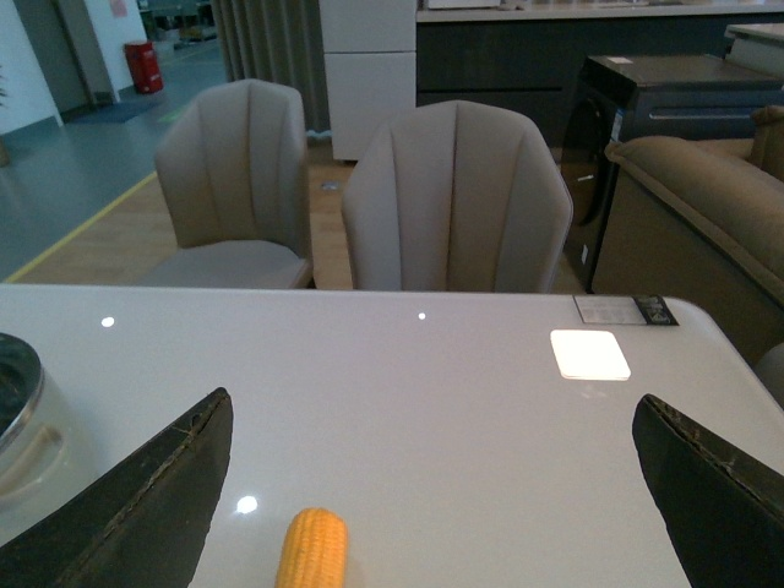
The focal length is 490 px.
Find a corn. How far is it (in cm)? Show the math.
Position in the image: (314, 549)
Endpoints: (282, 548), (347, 548)
Size in the image = 347 − 282 = 65 px
Real size ≈ 5.1 cm
Depth = focal length × real size ÷ size in the image = 490 × 5.1 ÷ 65 = 38.4 cm
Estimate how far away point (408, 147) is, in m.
1.00
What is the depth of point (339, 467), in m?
0.51
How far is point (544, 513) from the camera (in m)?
0.47
